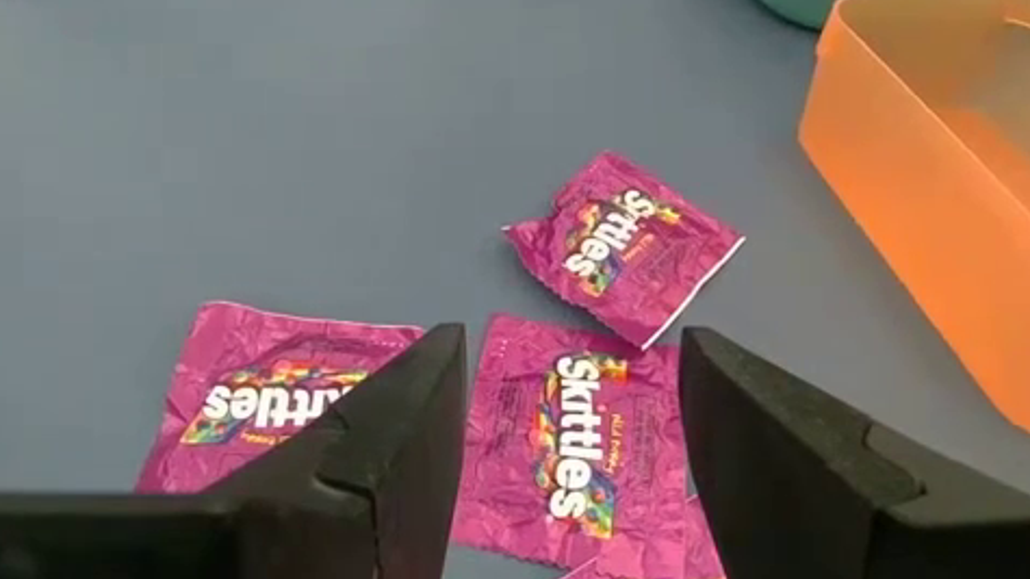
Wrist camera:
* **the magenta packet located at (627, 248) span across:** 67 mm.
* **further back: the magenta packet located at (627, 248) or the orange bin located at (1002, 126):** The orange bin.
